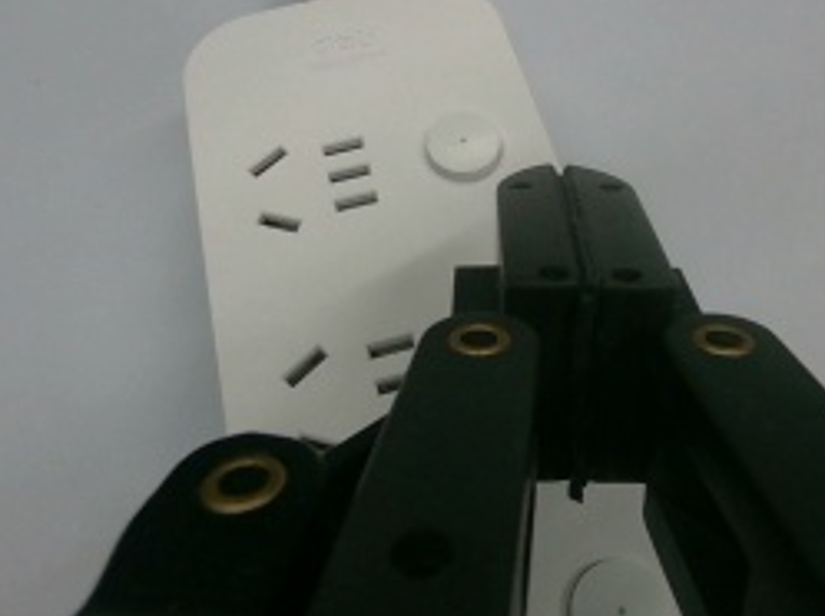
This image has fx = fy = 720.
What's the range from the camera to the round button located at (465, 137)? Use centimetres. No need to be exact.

14cm

